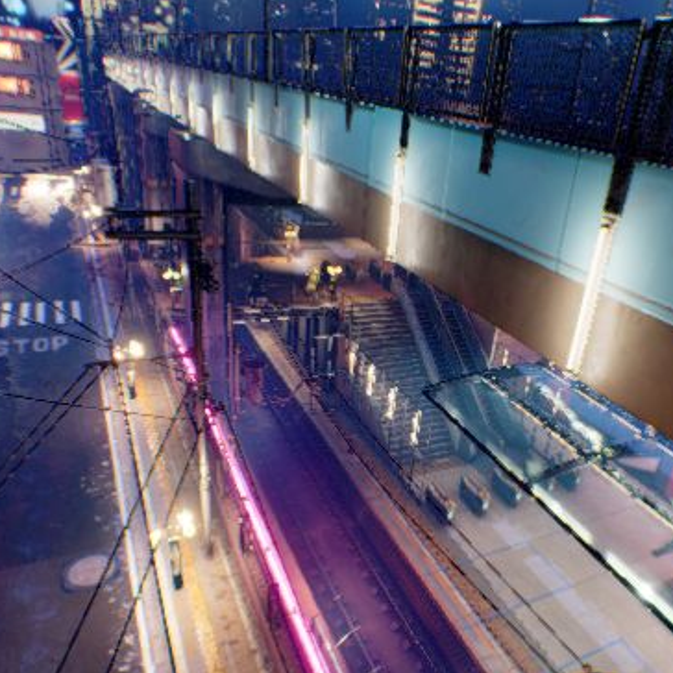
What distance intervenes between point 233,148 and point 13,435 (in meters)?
12.6

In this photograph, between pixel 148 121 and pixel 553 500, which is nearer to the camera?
pixel 553 500

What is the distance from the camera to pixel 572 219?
22.0 ft

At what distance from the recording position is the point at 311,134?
14.6 metres

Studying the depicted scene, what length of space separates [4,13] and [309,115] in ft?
294

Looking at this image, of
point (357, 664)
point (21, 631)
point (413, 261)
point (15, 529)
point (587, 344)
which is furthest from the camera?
point (357, 664)

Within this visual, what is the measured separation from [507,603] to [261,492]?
1274 centimetres

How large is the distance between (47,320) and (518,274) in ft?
96.7

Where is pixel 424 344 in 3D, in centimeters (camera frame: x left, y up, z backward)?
(-548, -54, -3530)

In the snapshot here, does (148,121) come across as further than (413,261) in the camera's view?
Yes

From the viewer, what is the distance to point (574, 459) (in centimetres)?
2007

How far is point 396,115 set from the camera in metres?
10.6

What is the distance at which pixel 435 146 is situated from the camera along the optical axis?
31.0 feet

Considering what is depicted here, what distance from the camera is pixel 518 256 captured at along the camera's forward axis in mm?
7744

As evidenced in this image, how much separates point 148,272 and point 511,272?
34.0 m

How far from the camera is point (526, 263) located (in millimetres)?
7610

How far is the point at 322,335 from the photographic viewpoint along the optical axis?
38.2 metres

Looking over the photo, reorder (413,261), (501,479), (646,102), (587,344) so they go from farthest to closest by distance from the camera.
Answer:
(501,479) > (413,261) > (587,344) > (646,102)

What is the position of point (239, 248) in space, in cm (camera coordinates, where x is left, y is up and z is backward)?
(880, 833, -6066)

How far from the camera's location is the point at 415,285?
39.7 m

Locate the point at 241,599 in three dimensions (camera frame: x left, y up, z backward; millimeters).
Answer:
(2339, -6797, -15356)

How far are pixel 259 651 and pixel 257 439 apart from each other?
21740 mm

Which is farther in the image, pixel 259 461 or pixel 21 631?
pixel 259 461
